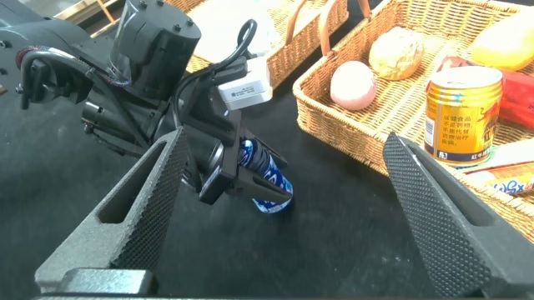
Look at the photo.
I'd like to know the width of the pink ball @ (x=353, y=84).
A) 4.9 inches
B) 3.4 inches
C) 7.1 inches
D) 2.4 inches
D) 2.4 inches
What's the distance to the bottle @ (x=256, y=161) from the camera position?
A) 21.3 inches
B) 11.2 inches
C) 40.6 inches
B) 11.2 inches
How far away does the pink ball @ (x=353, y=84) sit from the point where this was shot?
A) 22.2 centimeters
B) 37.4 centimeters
B) 37.4 centimeters
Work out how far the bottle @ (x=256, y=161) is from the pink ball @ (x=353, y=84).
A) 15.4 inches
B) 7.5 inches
B) 7.5 inches
